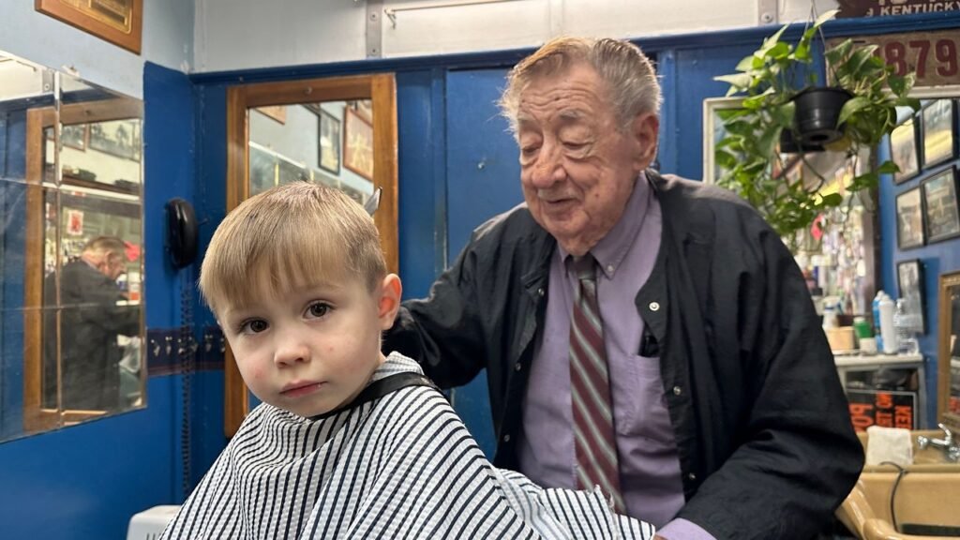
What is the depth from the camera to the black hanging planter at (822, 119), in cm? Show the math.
Edge pixels: (793, 98), (851, 98)
True span across the view ≈ 17.9 cm
Apparent span = 851 − 793 = 58 px
Focal length ≈ 680 px
Depth = focal length × true span ÷ apparent span = 680 × 17.9 ÷ 58 = 209.9 cm
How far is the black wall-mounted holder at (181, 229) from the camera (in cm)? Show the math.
Edge pixels: (181, 198), (182, 269)
True span across the view ≈ 31.7 cm
Apparent span = √((182 − 181)² + (269 − 198)²) = 71 px
Depth = focal length × true span ÷ apparent span = 680 × 31.7 ÷ 71 = 303.6 cm
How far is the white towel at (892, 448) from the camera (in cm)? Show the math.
Edge pixels: (866, 446), (913, 446)
True span across the view ≈ 14.5 cm
Apparent span = 913 − 866 = 47 px
Depth = focal length × true span ÷ apparent span = 680 × 14.5 ÷ 47 = 209.8 cm
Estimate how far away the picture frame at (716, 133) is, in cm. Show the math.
Edge pixels: (720, 97), (717, 182)
True span across the view ≈ 34.4 cm
Apparent span = √((720 − 717)² + (182 − 97)²) = 85 px
Depth = focal length × true span ÷ apparent span = 680 × 34.4 ÷ 85 = 275.2 cm
